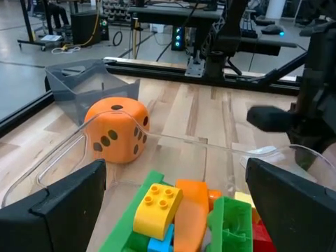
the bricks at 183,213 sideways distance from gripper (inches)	0.7 to the right
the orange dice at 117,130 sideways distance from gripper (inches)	2.6 to the left
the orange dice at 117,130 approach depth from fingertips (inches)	7.9
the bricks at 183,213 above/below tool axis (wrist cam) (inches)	4.4 down
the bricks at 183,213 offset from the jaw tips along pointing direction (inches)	3.8
